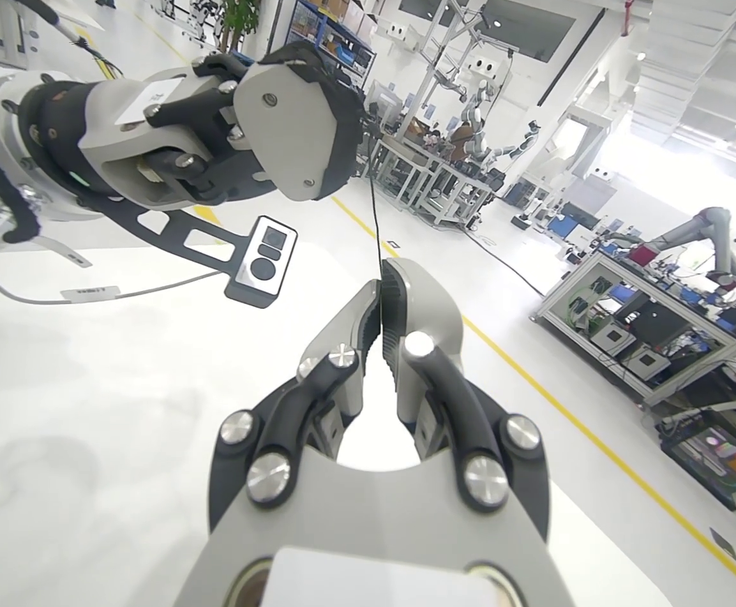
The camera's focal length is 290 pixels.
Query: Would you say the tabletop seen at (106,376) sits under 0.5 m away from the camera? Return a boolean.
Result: True
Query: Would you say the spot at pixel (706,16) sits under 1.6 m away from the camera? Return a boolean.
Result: False
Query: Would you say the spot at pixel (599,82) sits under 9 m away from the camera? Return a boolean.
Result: True
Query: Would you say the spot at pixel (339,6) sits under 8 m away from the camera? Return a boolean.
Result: True
